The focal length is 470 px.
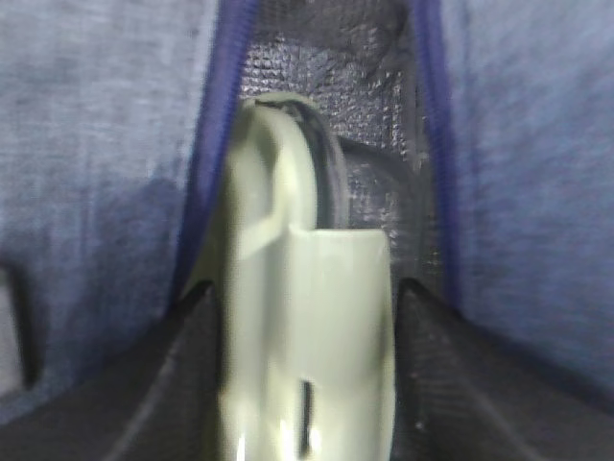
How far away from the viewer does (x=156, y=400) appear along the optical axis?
72mm

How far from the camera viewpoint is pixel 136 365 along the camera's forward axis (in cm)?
8.0

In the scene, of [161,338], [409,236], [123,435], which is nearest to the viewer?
[123,435]

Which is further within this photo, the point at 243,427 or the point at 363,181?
the point at 363,181

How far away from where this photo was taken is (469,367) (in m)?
0.08

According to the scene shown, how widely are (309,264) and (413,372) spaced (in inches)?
1.26

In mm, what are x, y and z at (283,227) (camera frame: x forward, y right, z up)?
(101, -5, -3)

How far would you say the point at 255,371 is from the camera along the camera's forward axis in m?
0.10

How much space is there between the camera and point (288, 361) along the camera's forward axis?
0.10 metres

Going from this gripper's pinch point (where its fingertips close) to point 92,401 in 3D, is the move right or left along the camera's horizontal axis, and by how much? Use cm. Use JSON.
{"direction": "left", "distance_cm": 3.0}

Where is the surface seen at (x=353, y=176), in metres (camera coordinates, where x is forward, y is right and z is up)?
(0.301, 0.028, 0.024)

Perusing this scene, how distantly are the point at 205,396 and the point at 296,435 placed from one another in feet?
0.07

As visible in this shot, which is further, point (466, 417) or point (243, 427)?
point (243, 427)

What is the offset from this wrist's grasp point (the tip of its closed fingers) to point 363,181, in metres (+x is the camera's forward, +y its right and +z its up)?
(0.176, 0.035, 0.045)

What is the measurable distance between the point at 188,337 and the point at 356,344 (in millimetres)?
34

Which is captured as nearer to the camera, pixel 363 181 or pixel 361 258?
pixel 361 258

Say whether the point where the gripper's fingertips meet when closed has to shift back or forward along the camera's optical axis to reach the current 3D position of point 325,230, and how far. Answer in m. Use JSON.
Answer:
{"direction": "back", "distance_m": 0.023}

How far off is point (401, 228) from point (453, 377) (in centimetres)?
20.8

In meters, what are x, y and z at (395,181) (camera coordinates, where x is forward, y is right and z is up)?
(0.287, 0.053, 0.019)

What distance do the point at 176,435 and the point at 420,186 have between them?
0.730 feet

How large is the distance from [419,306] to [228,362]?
0.143 ft

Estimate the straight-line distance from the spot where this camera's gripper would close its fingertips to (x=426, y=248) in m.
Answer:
0.17

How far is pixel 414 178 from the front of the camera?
11.08 inches

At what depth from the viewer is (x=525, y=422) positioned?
0.06 meters

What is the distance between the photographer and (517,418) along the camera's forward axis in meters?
0.06

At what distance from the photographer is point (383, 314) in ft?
0.34

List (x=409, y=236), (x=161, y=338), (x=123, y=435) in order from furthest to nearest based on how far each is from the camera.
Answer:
(x=409, y=236), (x=161, y=338), (x=123, y=435)
